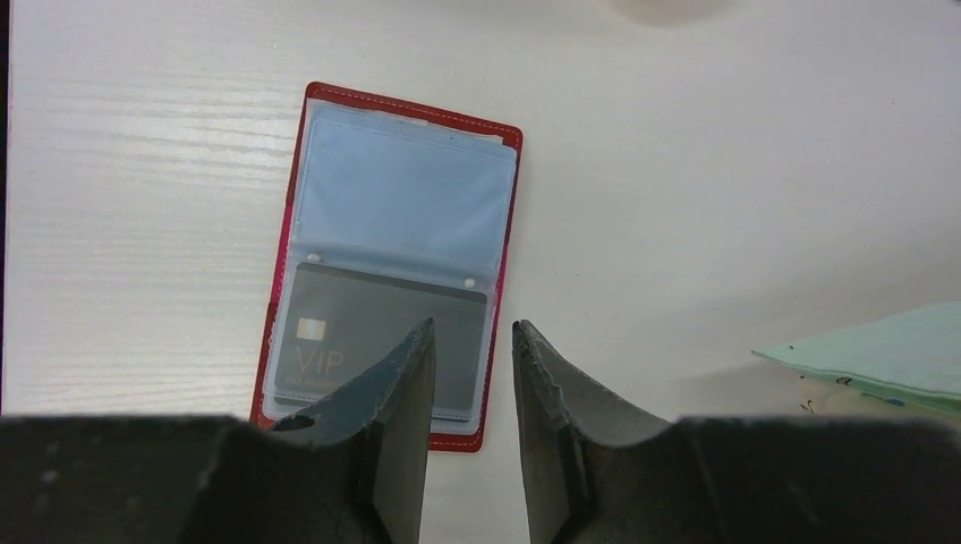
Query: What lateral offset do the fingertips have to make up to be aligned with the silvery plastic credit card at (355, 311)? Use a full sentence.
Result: Measured sideways from the fingers, the position of the silvery plastic credit card at (355, 311) is 5.1 cm to the left.
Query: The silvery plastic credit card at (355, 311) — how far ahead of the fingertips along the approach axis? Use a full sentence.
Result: The silvery plastic credit card at (355, 311) lies ahead of the gripper tips, along the gripper axis, by 4.0 cm.
